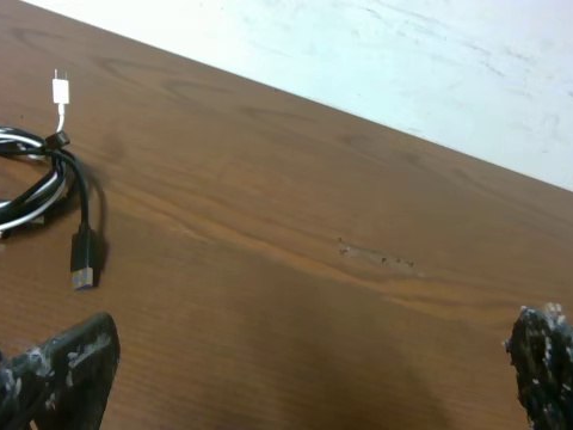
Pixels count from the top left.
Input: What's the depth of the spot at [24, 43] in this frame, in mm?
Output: 490 millimeters
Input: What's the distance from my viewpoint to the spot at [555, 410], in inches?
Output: 3.1 inches
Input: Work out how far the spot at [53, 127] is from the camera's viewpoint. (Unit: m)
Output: 0.377 meters
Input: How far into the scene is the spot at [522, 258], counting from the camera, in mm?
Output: 408 millimeters
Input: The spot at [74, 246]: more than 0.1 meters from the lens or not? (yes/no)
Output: yes
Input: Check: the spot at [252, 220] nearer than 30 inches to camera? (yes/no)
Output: yes
